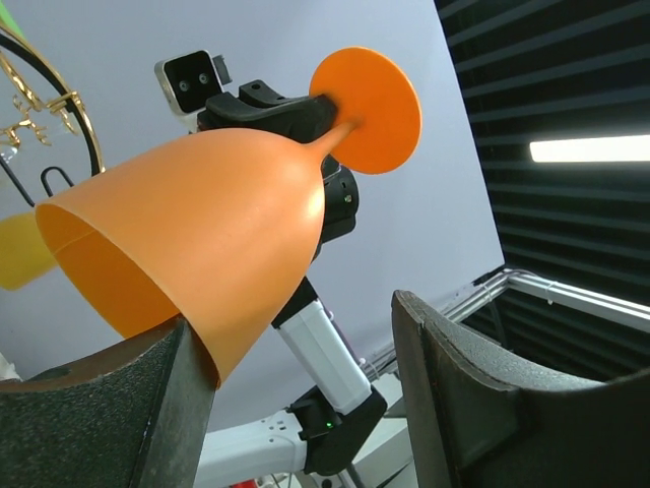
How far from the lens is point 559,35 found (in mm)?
1671

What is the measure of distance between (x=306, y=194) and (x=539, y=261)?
8.841ft

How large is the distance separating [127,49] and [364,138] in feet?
1.863

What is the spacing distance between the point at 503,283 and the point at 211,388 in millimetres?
925

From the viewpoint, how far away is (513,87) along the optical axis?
6.594 feet

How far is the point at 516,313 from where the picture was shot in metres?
2.912

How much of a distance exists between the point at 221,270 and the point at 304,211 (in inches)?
1.77

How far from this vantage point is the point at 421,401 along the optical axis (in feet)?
0.352

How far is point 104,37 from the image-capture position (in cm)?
60.9

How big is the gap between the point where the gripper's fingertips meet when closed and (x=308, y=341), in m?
0.308

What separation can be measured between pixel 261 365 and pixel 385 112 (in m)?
0.658

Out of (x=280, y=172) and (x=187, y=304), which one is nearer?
(x=187, y=304)

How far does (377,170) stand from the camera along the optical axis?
0.817 feet

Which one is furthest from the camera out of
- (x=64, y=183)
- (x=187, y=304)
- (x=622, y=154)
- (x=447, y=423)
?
(x=622, y=154)

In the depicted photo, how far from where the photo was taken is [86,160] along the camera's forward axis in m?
0.632

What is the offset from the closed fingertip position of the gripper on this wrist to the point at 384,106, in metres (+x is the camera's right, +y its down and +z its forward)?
(0.038, -0.098, 0.073)

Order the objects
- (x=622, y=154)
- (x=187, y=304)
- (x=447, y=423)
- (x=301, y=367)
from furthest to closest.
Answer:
(x=622, y=154), (x=301, y=367), (x=187, y=304), (x=447, y=423)

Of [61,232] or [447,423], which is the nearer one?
[447,423]

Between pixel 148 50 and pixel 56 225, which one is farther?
pixel 148 50

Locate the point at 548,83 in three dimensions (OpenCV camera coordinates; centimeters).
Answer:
(103.1, -77.4, 184.4)

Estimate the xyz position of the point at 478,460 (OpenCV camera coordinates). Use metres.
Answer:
(0.026, 0.037, 0.069)

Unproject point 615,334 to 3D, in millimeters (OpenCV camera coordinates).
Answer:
(1612, 480, 2210)

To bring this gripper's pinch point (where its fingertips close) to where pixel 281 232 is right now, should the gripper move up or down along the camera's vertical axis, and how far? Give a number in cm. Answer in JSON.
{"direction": "up", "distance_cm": 2.4}

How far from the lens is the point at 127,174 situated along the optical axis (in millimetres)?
125

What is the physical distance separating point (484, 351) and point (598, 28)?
199.6cm

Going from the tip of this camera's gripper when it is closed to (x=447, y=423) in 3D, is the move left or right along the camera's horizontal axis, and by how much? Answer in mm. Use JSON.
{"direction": "right", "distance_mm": 33}

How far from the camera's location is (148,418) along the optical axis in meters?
0.083
